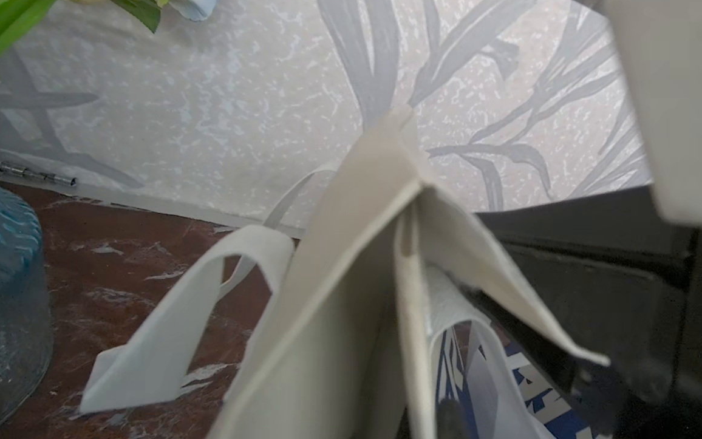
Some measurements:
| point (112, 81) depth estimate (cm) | 45.6 |
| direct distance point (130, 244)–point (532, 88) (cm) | 46.1 |
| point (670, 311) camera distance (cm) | 6.9 |
